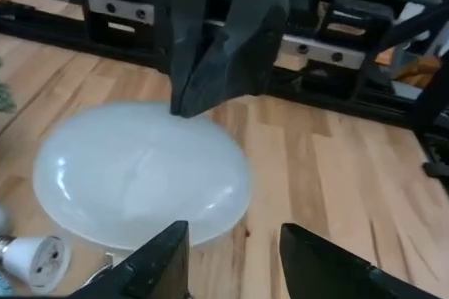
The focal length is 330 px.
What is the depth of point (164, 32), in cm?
18.8
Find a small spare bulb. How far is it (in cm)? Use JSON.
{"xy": [28, 254], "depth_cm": 23.9}
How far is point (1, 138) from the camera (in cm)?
36.5
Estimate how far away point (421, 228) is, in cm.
38.0
